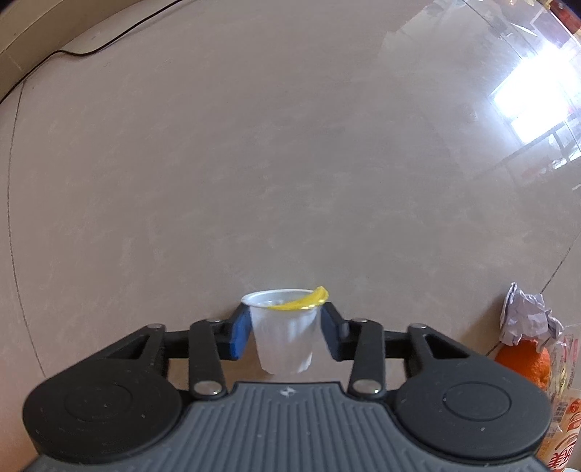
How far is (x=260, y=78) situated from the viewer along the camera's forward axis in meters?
0.19

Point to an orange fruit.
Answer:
(527, 363)

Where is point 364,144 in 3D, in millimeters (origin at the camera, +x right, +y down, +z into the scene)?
(59, -74, 188)

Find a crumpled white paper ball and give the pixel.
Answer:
(527, 316)

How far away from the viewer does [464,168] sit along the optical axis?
192mm

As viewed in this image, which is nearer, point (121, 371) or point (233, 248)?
point (121, 371)

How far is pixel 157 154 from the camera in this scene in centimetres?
17.8

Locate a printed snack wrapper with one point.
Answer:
(567, 418)

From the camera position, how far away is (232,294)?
0.557 ft

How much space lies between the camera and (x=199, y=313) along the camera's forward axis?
6.57 inches

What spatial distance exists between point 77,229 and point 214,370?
18.4 centimetres

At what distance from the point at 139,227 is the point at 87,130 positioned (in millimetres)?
118

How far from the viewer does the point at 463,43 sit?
0.21 m

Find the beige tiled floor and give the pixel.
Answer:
(254, 163)

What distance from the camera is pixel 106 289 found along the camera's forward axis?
0.17 metres

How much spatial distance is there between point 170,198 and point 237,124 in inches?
2.83

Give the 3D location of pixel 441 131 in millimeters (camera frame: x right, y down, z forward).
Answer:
(136, -98, 195)

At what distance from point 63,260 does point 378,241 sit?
0.810 ft

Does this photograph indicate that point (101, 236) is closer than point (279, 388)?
No

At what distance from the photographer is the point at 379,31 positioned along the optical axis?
0.20 m

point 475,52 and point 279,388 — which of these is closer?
point 279,388

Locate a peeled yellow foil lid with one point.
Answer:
[305,301]
